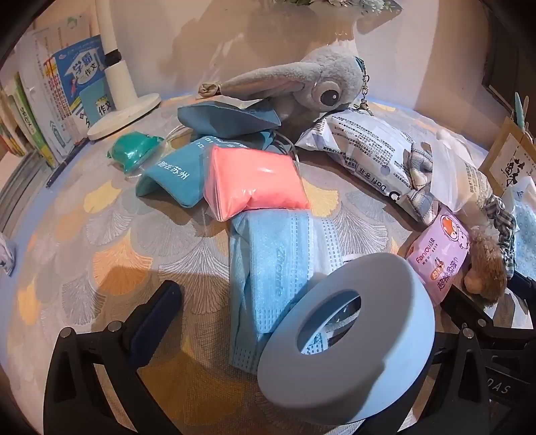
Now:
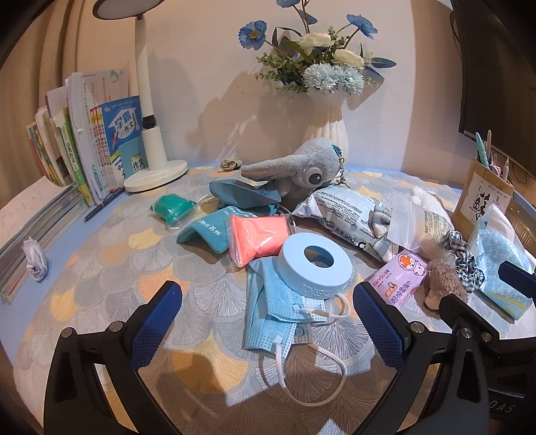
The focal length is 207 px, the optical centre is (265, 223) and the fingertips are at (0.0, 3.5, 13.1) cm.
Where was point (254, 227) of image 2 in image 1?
[245, 161]
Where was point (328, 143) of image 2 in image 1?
[349, 53]
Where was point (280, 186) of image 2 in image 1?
[279, 106]
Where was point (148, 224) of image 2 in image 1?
[107, 176]
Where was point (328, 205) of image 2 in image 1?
[349, 135]
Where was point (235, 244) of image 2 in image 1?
[214, 189]
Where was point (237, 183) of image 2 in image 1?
[216, 104]
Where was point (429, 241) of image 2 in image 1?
[474, 204]
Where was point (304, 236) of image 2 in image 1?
[314, 177]
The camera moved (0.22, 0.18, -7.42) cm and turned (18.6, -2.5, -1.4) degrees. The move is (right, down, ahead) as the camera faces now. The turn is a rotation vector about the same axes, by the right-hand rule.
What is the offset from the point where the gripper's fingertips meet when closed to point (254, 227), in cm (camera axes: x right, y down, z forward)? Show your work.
In image 1: (245, 161)
Lens distortion: small
With the camera's turn undone = (245, 161) rotated by (-18.6, 2.5, 1.4) degrees = (255, 230)
Shift in y = 230 - 227 = 3 px, too small to triangulate
Estimated depth: about 20.5 cm
Right of the camera = (x - centre x) * depth / focal length = (254 - 265) * 20.5 / 207 = -1.1 cm
Down from the camera = (y - centre y) * depth / focal length = (227 - 223) * 20.5 / 207 = 0.4 cm
From the fingertips = (right, down, depth) - fingertips = (-1.1, 0.4, 20.5) - (0.0, 3.5, 13.1) = (-1.1, -3.1, 7.4) cm
Between the fingers? no
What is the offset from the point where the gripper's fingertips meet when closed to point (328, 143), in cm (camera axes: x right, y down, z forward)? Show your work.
In image 1: (349, 53)
Lens distortion: too large to triangulate
Estimated depth: about 22.1 cm
Right of the camera: about 7.4 cm
Down from the camera: about -9.3 cm
From the fingertips = (right, down, depth) - fingertips = (7.4, -9.3, 22.1) - (0.0, 3.5, 13.1) = (7.4, -12.8, 9.0) cm
Between the fingers? no
